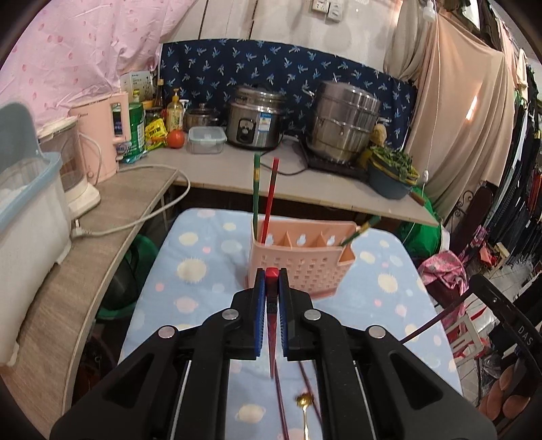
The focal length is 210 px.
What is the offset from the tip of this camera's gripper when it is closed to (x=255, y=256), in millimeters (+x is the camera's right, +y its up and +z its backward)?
(-22, -18, -166)

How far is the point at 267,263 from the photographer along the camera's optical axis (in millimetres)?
305

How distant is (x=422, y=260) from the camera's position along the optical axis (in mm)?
877

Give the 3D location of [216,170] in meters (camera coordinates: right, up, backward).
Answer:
(-0.178, 0.159, -0.651)

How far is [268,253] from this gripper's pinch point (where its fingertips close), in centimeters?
15.9

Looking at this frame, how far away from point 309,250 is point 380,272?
0.970 feet

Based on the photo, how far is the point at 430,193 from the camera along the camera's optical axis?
3.671 feet

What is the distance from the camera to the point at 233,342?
0.214ft

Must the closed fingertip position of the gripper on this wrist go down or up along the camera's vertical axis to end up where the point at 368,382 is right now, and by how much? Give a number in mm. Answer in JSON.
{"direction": "down", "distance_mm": 19}

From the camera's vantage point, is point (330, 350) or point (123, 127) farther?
point (123, 127)

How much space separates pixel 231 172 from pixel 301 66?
26.90 inches

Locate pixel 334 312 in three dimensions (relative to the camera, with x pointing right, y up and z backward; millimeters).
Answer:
(121, -179, -359)

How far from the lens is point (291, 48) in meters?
0.76

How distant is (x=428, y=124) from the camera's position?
80.7cm

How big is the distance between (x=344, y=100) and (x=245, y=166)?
439 mm

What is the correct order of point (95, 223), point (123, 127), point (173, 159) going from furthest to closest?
point (173, 159) → point (123, 127) → point (95, 223)

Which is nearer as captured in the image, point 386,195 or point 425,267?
point 386,195

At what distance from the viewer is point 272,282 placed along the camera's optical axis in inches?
4.37

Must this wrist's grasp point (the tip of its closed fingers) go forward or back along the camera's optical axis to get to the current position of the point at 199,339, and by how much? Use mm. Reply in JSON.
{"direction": "back", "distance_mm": 72}

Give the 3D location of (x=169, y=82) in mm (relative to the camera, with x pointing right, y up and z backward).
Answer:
(-555, 742, -848)

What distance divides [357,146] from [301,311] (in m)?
0.81

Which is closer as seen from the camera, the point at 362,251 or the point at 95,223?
the point at 95,223

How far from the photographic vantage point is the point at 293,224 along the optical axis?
1.117ft

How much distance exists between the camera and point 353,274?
44.8cm

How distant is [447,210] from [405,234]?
527mm

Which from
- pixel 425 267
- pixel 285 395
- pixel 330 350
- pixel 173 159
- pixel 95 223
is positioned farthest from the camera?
pixel 425 267

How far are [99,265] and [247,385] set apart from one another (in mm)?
314
